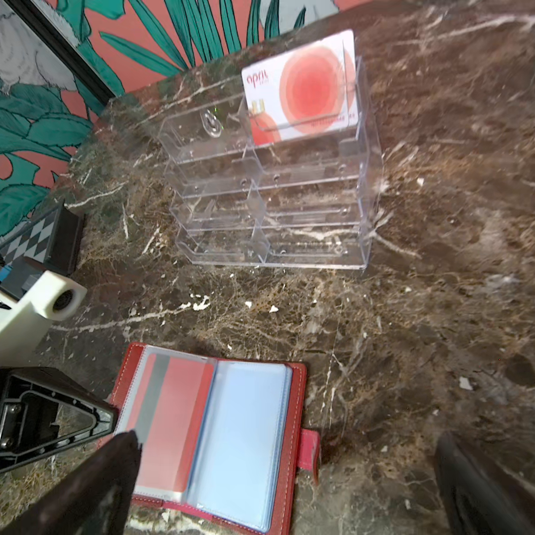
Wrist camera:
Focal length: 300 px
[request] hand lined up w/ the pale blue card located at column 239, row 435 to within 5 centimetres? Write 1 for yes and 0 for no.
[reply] 0
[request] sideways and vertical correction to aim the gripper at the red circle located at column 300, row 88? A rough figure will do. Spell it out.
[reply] two centimetres right, ten centimetres up
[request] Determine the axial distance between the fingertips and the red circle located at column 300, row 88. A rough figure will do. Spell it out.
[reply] twenty centimetres
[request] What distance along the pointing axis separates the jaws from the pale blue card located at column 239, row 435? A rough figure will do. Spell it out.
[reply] nine centimetres
